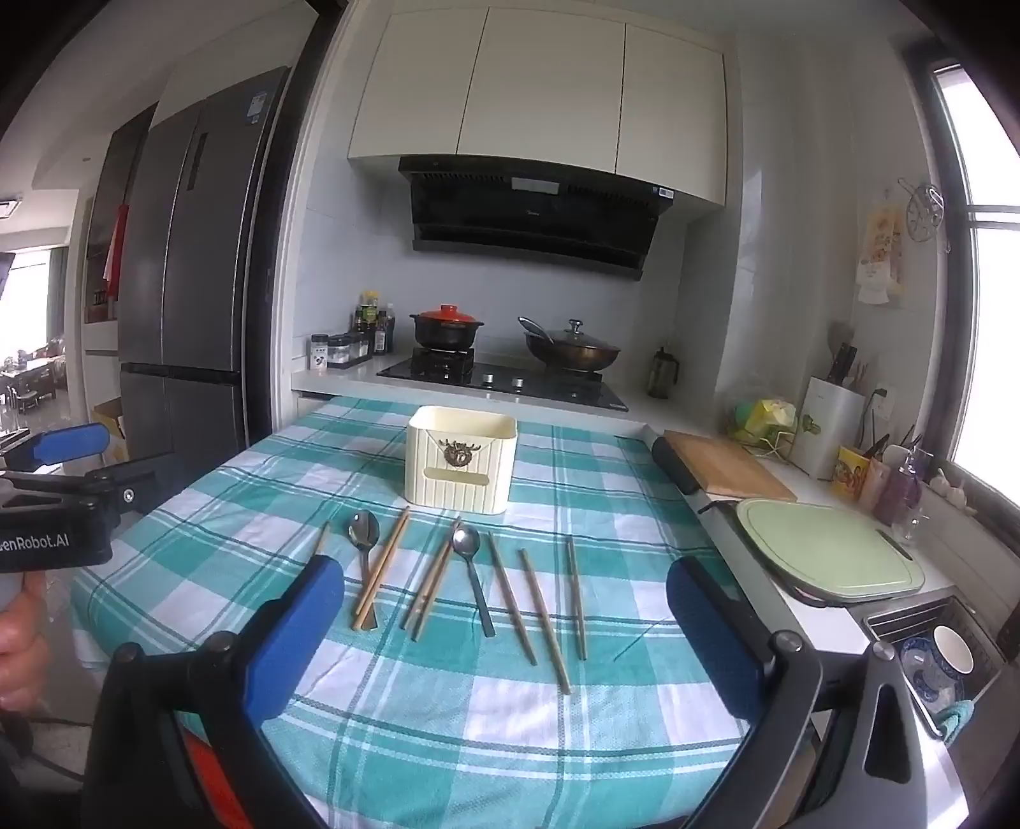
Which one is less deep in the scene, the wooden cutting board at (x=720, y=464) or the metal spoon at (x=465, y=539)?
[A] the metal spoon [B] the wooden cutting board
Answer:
[A] the metal spoon
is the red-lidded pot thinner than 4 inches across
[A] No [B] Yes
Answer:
[A] No
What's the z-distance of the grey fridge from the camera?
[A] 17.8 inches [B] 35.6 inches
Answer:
[B] 35.6 inches
